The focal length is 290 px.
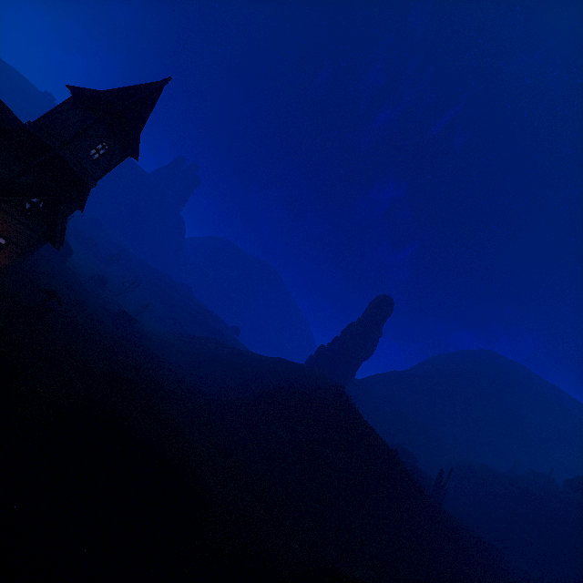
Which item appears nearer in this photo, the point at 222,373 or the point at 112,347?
the point at 112,347

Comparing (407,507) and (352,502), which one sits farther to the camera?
(407,507)

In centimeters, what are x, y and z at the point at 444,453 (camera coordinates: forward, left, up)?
(6241, -3286, -3462)

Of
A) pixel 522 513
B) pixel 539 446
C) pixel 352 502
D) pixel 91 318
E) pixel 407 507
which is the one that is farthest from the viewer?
pixel 539 446

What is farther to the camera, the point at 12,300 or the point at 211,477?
the point at 12,300

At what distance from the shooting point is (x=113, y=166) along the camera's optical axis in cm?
2142

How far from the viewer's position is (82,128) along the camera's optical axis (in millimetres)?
18625

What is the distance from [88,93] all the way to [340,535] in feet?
121

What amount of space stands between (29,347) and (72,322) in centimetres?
1189

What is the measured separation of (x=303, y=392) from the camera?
4009 centimetres

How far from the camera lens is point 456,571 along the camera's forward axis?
25.7 meters

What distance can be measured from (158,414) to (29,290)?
16.9m

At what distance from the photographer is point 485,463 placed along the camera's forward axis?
66.9 metres

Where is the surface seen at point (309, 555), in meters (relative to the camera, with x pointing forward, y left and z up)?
(19.08, -1.16, -17.26)

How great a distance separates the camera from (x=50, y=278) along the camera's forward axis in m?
34.0

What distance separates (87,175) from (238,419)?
27.1m

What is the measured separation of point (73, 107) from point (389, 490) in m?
40.6

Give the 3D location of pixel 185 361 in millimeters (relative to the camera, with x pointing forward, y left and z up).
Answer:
(51719, 18829, -12364)

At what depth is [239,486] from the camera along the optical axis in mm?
21125

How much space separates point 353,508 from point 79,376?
2388 cm

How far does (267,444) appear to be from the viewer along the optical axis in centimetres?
3002

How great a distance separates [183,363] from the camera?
165 feet

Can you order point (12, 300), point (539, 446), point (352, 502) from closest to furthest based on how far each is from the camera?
point (12, 300)
point (352, 502)
point (539, 446)
